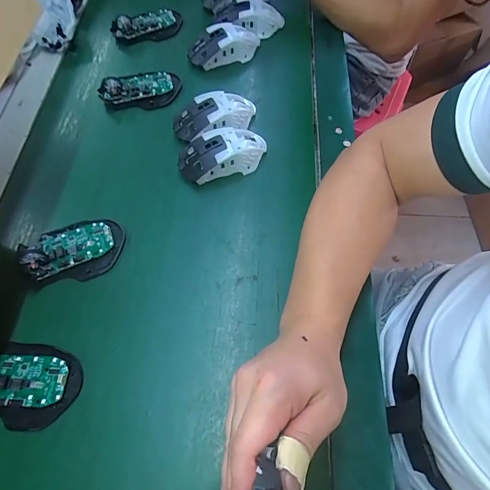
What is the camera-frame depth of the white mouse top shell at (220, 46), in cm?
55.3
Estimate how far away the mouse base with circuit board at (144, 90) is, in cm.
51.6
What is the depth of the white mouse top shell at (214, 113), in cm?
48.0
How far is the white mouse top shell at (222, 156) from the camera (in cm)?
45.2
